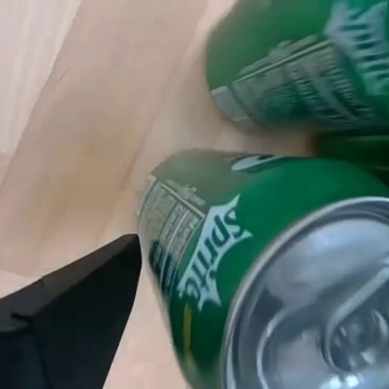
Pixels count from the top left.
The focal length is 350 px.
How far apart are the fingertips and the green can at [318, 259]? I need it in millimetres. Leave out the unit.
43
